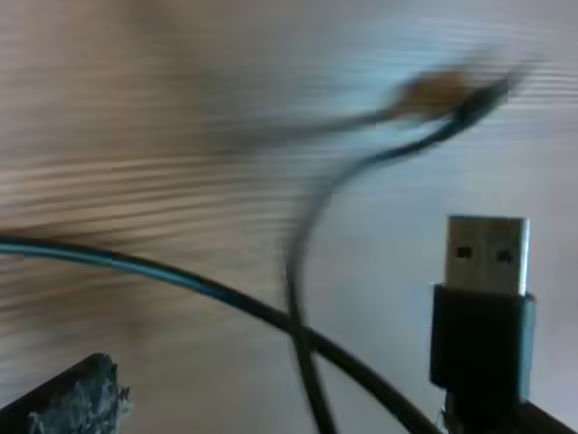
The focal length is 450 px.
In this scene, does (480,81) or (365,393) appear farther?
(365,393)

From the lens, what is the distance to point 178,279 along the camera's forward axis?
0.11m

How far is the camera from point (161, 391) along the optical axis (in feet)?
0.41

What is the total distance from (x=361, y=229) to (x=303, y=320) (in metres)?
0.03

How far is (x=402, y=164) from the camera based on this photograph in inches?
5.48

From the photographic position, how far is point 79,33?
0.282ft

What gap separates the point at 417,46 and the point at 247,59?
5.3 centimetres

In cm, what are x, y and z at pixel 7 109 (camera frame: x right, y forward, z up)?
(-5.3, 8.4, 2.0)

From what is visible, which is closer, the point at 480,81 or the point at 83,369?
the point at 83,369

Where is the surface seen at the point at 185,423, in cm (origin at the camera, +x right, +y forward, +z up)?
(-3.1, 13.3, -6.2)

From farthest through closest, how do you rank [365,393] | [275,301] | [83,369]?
[365,393], [275,301], [83,369]

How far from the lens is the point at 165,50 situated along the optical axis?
0.10 meters

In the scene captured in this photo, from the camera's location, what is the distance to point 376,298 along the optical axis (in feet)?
0.51

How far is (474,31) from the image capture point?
0.14m

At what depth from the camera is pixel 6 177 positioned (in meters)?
0.09

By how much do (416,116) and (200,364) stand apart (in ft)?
0.32

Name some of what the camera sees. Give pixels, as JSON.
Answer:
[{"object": "long strand", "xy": [55, 254]}, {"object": "USB plug", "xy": [489, 270]}]

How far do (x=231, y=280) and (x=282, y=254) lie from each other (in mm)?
16
